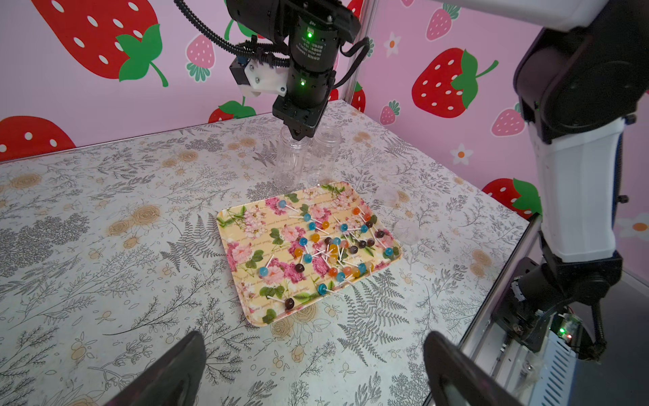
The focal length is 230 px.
Robot, how far forward along the approach axis is the candies seen at 333,246 from your fingertips? Use mm.
=> 264 millimetres
Estimate how far the candies seen at 333,246 sits to the left or right of the gripper tips. Use mm.
=> right: 29 millimetres
Looking at this frame, how far are the fingertips from the flowered tray seen at 239,218? Use mm.
=> 348 millimetres
